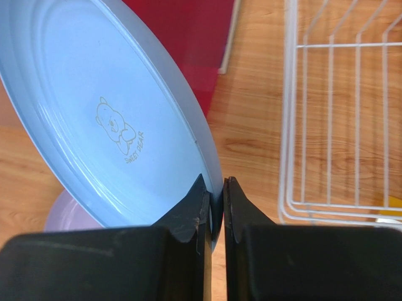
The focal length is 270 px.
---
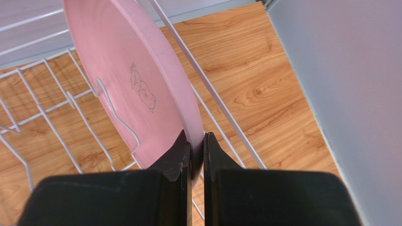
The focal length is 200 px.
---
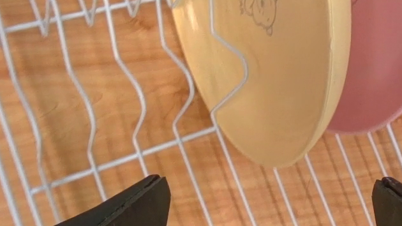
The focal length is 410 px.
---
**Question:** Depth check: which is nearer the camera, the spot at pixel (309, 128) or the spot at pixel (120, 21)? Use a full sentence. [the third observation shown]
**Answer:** In the comparison between the spot at pixel (309, 128) and the spot at pixel (120, 21), the closer to the camera is the spot at pixel (309, 128).

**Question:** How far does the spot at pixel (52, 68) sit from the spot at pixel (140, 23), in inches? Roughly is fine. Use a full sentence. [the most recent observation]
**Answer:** A straight line from the spot at pixel (140, 23) to the spot at pixel (52, 68) would be 3 in long.

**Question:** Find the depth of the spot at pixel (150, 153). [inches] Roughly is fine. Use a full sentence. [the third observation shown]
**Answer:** Looking through the camera, the spot at pixel (150, 153) is about 13 in away.

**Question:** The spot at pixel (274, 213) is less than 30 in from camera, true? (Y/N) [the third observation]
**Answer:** Y

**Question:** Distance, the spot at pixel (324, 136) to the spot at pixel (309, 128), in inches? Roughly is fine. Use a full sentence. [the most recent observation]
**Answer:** As the crow flies, the spot at pixel (324, 136) to the spot at pixel (309, 128) is 6 in.

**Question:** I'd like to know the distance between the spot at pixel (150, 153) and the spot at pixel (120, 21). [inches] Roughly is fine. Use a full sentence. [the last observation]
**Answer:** Going straight from the spot at pixel (150, 153) to the spot at pixel (120, 21) covers 4 in.

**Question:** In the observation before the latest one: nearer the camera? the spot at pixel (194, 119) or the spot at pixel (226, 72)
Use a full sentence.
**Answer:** Comparing the spot at pixel (194, 119) and the spot at pixel (226, 72), the smaller distance from the camera belongs to the spot at pixel (194, 119).

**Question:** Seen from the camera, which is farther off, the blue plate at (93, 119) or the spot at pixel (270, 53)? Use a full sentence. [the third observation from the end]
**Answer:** Comparing the blue plate at (93, 119) with the spot at pixel (270, 53), the object at greater depth is the spot at pixel (270, 53).

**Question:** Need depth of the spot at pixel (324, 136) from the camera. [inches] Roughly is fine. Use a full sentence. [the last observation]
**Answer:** The spot at pixel (324, 136) appears at a camera distance of 14 in.

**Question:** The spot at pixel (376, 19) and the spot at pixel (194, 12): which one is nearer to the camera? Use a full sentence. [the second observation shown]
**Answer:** Depth-wise, of the spot at pixel (376, 19) and the spot at pixel (194, 12), the nearer is the spot at pixel (376, 19).

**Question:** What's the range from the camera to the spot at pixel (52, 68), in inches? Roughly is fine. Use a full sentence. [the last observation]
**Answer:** The camera sees the spot at pixel (52, 68) at a depth of 13 in.

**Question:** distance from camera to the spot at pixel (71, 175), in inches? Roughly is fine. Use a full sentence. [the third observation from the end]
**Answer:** In camera coordinates, the spot at pixel (71, 175) has a depth of 9 in.

